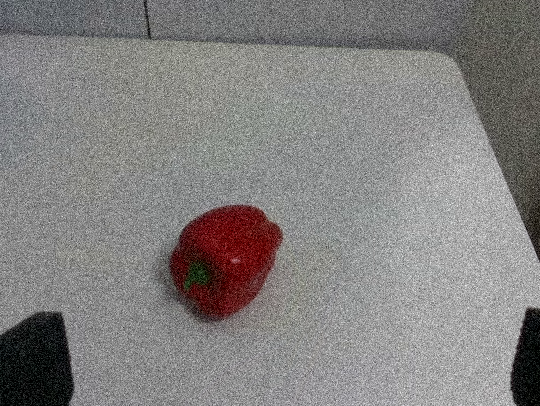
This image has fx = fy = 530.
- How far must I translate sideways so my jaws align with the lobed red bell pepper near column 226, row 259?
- Estimate: 4.2 cm left.
